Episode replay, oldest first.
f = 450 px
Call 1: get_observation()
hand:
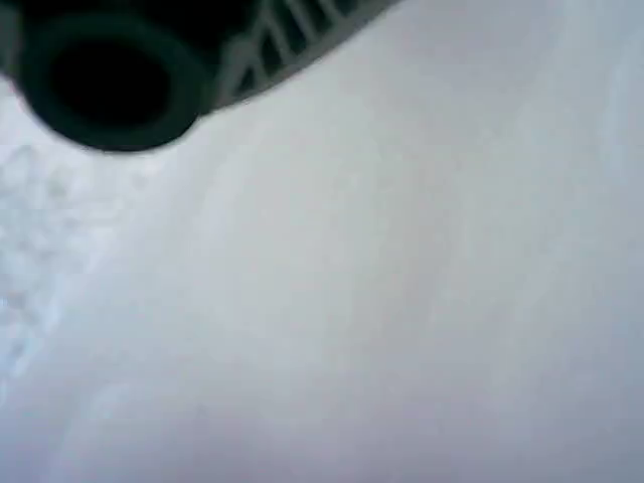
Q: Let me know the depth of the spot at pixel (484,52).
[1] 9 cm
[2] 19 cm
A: [2]
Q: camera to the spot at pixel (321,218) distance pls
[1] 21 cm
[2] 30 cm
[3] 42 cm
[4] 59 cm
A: [1]
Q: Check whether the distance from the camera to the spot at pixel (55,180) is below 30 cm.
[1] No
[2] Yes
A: [2]
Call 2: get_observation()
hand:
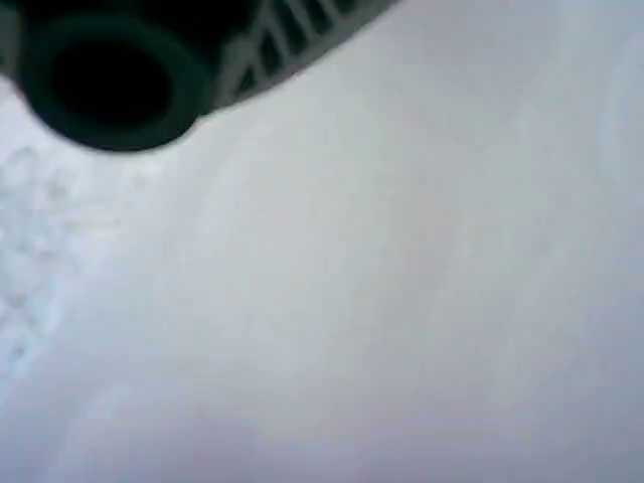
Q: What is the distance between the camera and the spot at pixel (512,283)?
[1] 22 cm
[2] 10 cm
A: [1]
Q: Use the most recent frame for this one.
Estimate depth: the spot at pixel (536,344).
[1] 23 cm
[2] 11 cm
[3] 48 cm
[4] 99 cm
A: [1]
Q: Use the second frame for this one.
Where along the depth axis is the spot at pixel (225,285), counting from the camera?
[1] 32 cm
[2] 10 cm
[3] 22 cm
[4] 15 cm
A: [3]
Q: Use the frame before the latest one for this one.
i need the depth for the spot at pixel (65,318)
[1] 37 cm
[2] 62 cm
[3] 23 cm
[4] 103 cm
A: [3]
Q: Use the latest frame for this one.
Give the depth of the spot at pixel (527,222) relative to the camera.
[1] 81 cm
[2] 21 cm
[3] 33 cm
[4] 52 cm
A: [2]
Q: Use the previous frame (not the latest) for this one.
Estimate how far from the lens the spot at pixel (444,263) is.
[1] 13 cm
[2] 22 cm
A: [2]
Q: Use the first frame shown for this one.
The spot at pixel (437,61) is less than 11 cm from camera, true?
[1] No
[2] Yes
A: [1]
